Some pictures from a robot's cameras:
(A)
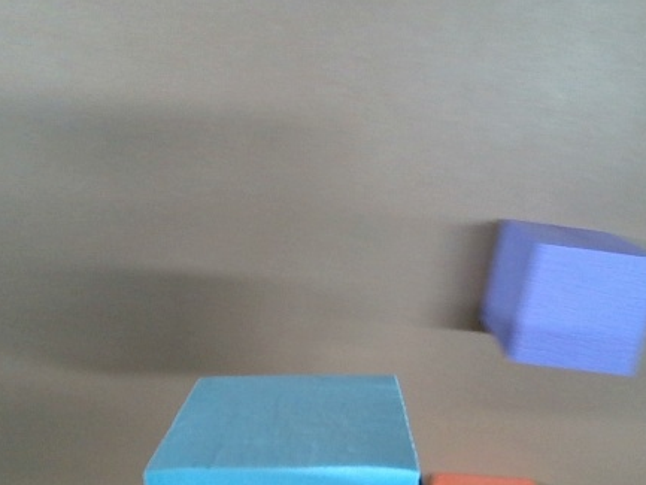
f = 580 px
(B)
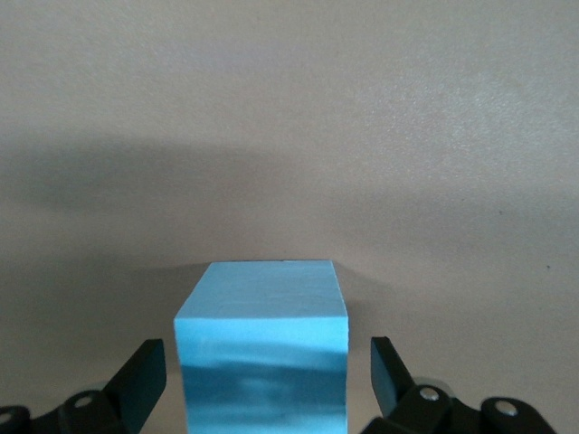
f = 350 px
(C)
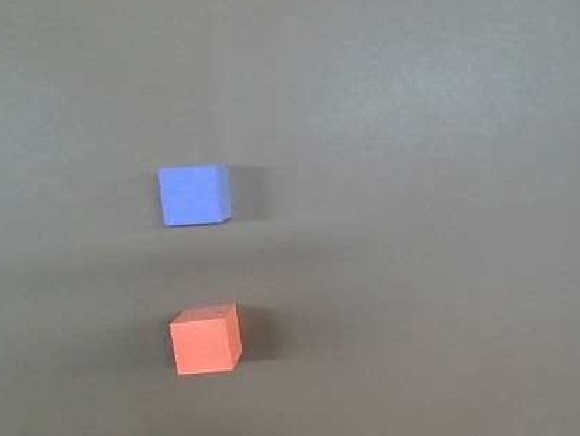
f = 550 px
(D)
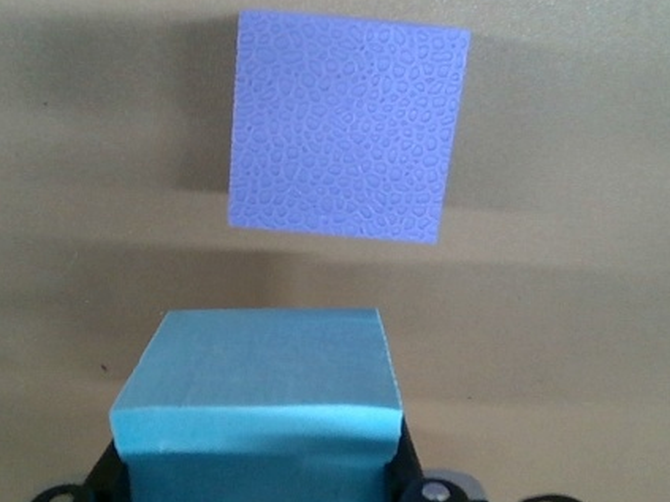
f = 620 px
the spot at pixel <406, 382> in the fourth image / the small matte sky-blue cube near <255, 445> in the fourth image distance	5.7 in
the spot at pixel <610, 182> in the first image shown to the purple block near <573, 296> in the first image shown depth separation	1.9 in
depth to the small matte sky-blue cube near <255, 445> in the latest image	5.2 in
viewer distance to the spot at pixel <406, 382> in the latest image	10.6 in
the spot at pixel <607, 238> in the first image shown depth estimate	11.9 in
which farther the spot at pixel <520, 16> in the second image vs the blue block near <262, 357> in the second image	the spot at pixel <520, 16> in the second image
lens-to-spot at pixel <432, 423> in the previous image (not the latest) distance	25.7 in
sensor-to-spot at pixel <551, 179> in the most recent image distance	9.2 in
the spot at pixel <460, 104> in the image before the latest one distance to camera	24.0 in
